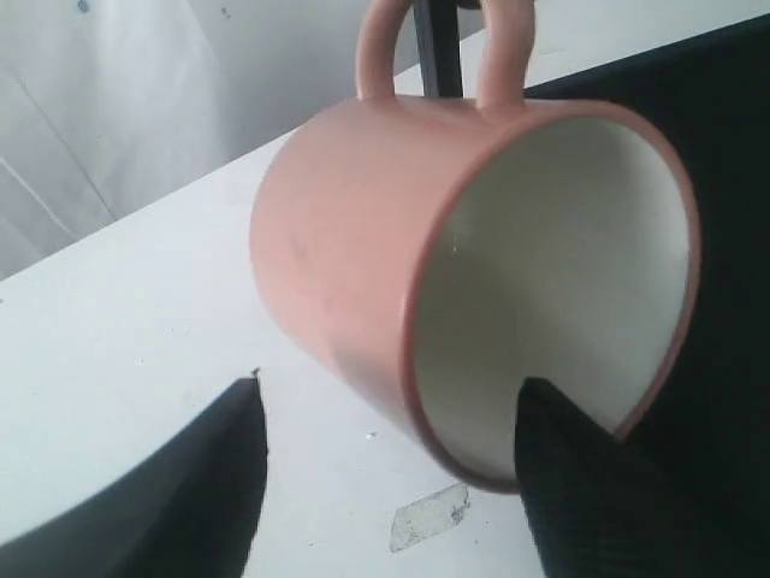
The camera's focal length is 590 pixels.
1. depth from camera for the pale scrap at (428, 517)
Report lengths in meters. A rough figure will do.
0.33
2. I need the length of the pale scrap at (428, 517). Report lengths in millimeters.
48
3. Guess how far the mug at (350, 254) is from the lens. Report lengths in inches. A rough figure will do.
5
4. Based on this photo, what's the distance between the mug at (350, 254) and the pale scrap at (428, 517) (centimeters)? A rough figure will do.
26
